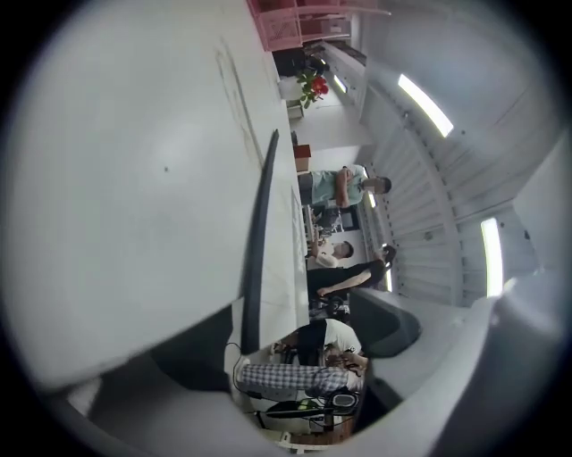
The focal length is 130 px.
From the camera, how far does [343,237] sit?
15.155 feet

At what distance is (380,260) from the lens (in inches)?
43.80

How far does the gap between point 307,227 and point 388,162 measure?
8.831 feet

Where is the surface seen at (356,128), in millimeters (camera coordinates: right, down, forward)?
(1820, -2672, 2951)

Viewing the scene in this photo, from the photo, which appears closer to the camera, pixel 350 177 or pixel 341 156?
pixel 350 177

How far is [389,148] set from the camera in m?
2.385

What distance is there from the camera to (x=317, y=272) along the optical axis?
120.6cm

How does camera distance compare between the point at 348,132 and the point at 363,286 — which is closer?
the point at 363,286

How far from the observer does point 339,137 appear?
9.827ft

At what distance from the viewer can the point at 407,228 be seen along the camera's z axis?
2.360 metres

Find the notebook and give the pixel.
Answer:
[260, 241]

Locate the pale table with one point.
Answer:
(117, 178)

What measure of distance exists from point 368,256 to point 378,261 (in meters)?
3.704

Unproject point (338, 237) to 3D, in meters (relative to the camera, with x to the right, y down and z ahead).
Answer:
(1.771, 0.370, 4.660)

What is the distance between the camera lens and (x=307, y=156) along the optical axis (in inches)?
118.37

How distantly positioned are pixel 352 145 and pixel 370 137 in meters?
0.611

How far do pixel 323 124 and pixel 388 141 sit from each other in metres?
1.761

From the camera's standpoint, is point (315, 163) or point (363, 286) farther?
point (315, 163)

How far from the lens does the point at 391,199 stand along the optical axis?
9.111ft
